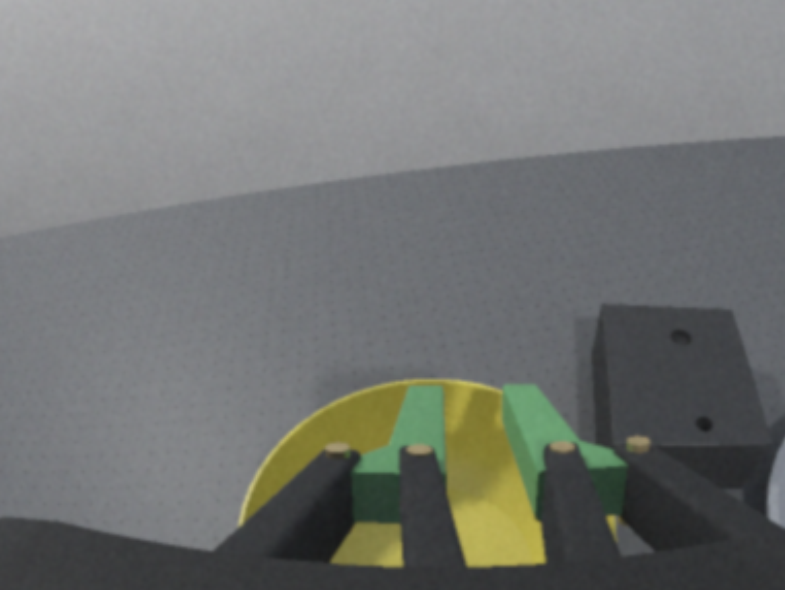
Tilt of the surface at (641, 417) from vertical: 90°
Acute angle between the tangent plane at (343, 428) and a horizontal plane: 82°
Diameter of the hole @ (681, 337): 10 mm
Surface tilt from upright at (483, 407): 5°
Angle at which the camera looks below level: 41°
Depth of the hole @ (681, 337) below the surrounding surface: 4 mm
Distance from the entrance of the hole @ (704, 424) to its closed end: 7 mm
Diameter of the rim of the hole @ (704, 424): 8 mm
